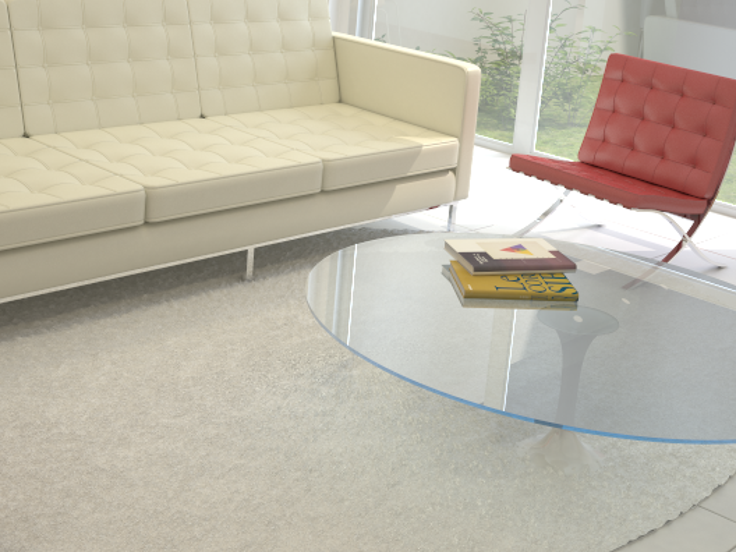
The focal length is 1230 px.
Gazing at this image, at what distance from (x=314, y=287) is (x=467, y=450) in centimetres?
61

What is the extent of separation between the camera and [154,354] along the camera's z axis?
12.7 feet

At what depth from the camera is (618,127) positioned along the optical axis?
17.3 ft

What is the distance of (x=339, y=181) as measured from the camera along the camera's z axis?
4673 mm

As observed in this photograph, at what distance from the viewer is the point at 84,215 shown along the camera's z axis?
12.8ft

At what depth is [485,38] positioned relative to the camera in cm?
687

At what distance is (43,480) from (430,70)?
2687 mm

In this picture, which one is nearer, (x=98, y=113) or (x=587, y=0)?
(x=98, y=113)

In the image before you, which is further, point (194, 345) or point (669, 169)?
point (669, 169)

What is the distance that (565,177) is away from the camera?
16.0 feet

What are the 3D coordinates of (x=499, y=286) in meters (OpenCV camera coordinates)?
(0.36, 0.03, 3.41)

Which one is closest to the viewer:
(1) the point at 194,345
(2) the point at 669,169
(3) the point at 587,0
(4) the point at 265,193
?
(1) the point at 194,345

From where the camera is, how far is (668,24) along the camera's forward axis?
604 centimetres

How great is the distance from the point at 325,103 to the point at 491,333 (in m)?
2.61

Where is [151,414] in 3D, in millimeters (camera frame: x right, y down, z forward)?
(-585, 373, 3480)

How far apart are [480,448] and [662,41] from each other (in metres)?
3.35

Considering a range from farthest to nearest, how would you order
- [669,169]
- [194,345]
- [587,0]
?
1. [587,0]
2. [669,169]
3. [194,345]

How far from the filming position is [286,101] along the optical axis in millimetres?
5373

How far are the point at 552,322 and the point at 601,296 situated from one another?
294 millimetres

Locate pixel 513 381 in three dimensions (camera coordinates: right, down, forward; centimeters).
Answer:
(34, 24, 287)

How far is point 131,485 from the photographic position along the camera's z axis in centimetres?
312

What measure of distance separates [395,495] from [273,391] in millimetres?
657

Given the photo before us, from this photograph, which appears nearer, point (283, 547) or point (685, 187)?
point (283, 547)
